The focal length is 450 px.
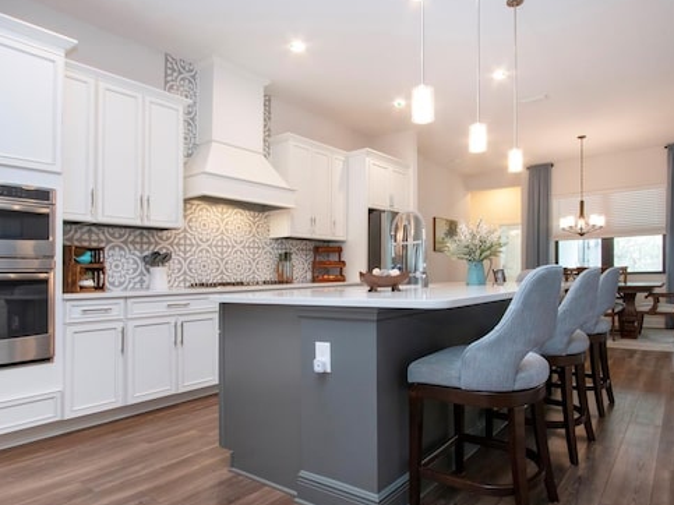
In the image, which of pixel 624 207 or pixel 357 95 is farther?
pixel 624 207

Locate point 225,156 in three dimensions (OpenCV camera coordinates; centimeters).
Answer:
(-103, -87, 415)

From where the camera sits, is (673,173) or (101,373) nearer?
(101,373)

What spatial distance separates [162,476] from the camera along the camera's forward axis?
7.26 feet

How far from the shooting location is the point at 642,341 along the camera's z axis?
6.40 metres

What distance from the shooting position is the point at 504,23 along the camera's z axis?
3.74m

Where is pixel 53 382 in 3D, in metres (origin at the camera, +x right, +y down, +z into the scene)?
(-1.75, 0.81, 2.72)

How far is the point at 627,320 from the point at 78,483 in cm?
698

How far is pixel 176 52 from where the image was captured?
161 inches

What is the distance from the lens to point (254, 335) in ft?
7.37

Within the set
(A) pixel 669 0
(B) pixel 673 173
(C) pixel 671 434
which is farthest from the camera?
(B) pixel 673 173

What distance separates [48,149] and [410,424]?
2650mm

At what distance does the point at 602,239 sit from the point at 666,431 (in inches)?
246

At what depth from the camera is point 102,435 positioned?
280 cm

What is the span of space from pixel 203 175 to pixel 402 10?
2.07m

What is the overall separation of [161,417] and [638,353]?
212 inches

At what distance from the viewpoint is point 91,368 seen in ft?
9.56

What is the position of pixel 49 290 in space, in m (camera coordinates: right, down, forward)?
(-1.77, 0.24, 2.72)

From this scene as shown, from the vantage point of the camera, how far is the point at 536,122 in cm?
625

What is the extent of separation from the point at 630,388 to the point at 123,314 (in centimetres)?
412

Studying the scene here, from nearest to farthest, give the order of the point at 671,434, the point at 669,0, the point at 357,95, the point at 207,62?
1. the point at 671,434
2. the point at 669,0
3. the point at 207,62
4. the point at 357,95

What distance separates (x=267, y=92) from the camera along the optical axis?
502 cm

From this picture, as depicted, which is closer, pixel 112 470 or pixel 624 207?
pixel 112 470
